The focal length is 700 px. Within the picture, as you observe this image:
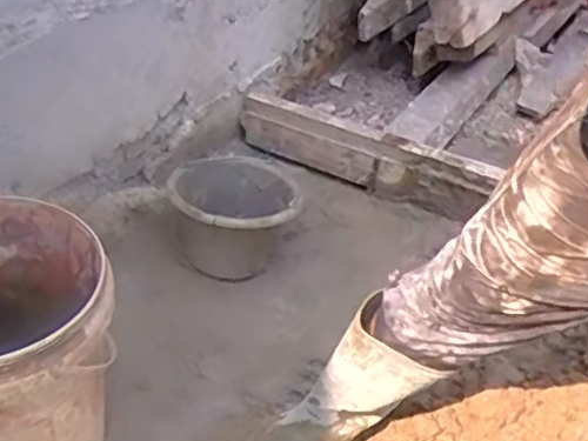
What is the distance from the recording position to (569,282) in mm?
659

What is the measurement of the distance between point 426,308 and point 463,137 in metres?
1.105

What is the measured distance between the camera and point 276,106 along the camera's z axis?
159.5cm

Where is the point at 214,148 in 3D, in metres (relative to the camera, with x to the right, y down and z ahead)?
(-0.186, -0.167, 1.633)

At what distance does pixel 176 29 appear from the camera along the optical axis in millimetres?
1420

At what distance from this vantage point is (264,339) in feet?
4.134

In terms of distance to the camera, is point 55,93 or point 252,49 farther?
point 252,49

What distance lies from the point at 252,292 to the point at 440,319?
63.0cm

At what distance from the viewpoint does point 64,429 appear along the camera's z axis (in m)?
0.854

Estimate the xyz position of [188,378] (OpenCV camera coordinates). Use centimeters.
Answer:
(-17.3, 25.9, 114.5)

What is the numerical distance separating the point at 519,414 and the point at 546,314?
1.026 feet

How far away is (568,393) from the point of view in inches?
38.38

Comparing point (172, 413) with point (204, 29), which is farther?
point (204, 29)

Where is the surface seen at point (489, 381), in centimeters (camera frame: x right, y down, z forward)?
(27.3, 22.6, 101.5)

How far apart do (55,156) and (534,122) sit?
1.211 m

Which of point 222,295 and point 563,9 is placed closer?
point 222,295

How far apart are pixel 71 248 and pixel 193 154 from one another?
2.192 feet

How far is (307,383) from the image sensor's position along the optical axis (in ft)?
3.741

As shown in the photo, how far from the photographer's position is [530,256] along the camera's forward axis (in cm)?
66.3

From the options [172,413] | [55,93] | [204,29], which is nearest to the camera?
[172,413]

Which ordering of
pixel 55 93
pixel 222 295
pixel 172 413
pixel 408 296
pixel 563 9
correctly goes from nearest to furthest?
pixel 408 296 < pixel 172 413 < pixel 55 93 < pixel 222 295 < pixel 563 9

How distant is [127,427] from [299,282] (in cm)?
47.4

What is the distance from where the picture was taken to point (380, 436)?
1.020 metres
